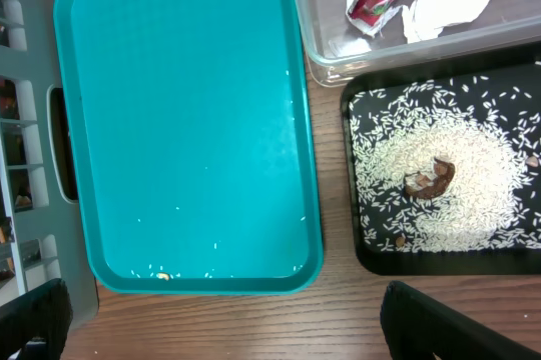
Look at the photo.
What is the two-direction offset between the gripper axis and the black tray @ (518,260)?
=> Shift 26.6 cm right and 11.8 cm down.
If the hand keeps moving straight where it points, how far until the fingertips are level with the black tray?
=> 16.6 cm more.
